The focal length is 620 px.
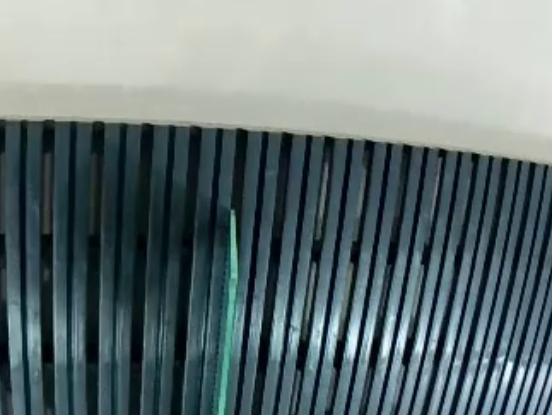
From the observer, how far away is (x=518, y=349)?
0.879ft

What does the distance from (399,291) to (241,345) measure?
0.066 metres

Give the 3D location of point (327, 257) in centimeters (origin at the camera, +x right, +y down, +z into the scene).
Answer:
(1.9, 1.8, 22.5)

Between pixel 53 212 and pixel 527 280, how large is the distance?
0.199m

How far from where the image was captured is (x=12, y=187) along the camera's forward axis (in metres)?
0.183

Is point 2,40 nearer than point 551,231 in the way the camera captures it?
Yes

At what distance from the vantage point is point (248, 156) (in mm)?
207

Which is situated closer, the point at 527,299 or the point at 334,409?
the point at 334,409

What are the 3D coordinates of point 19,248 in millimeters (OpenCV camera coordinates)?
(-84, 12, 188)

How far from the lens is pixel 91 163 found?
193 millimetres

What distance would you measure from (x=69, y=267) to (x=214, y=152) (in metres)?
0.063

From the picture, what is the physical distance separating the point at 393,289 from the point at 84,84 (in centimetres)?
14.0

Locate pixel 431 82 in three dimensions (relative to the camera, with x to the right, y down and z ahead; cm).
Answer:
(6.6, -5.3, 25.0)

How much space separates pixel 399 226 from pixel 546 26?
12.7cm

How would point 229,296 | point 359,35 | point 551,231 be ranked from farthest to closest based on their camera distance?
point 551,231, point 359,35, point 229,296

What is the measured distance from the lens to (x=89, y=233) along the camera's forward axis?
19.8 cm

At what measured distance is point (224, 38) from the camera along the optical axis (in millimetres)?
219

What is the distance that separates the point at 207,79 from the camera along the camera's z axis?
221 mm

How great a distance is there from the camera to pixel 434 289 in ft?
0.807

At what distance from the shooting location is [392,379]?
0.246 m

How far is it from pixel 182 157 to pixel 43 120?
47 millimetres

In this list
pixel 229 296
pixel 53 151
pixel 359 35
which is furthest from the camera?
pixel 359 35

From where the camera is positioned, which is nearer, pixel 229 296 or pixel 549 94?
pixel 229 296
